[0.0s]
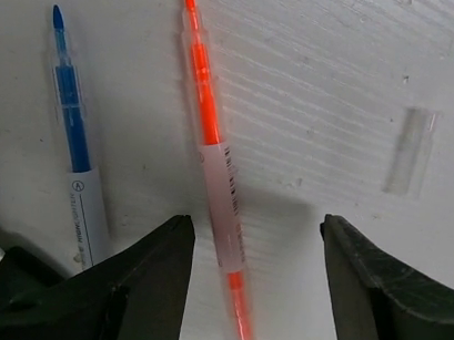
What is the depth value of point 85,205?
About 14.3 centimeters.

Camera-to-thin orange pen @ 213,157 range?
About 14.2 centimeters.

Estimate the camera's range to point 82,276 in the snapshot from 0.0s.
About 9.4 centimeters.

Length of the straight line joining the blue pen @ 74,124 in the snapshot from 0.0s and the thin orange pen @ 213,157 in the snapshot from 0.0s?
About 4.2 centimeters.

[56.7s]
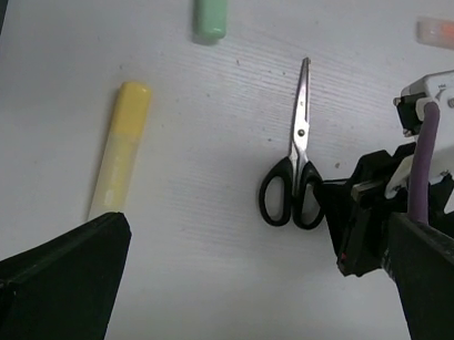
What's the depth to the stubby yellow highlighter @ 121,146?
About 34.2 centimeters.

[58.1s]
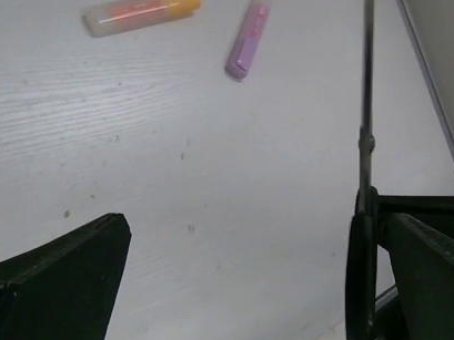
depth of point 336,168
About 52.3 centimeters.

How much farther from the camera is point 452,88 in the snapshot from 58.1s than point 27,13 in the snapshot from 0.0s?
58.2 centimeters.

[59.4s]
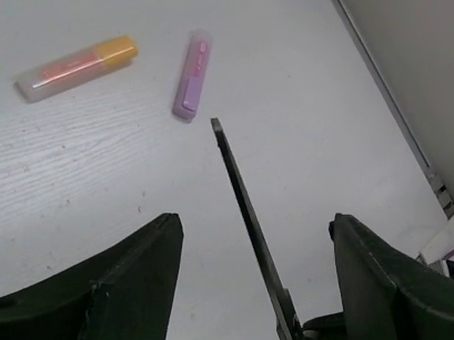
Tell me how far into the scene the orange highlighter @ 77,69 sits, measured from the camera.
About 41.6 centimeters.

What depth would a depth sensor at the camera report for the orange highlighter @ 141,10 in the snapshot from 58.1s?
About 41.8 centimeters.

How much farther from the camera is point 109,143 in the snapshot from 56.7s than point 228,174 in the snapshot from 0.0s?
19.8 centimeters.

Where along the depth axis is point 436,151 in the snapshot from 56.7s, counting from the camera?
About 23.0 centimeters.

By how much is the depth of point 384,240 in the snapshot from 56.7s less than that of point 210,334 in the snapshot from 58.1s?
12.2 centimeters.

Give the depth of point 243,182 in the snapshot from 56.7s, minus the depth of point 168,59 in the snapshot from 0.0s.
24.6 centimeters.

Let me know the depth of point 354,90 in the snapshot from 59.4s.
About 64.7 centimeters.

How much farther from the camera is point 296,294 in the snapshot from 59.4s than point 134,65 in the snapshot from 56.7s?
11.3 centimeters.

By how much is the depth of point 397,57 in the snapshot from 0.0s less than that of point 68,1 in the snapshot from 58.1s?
26.2 centimeters.

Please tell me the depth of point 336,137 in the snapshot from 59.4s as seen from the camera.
About 58.9 centimeters.

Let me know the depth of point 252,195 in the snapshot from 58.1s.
About 45.2 centimeters.

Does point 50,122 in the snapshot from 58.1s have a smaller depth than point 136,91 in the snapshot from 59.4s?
Yep.

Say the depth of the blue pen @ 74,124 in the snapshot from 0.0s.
About 13.2 centimeters.

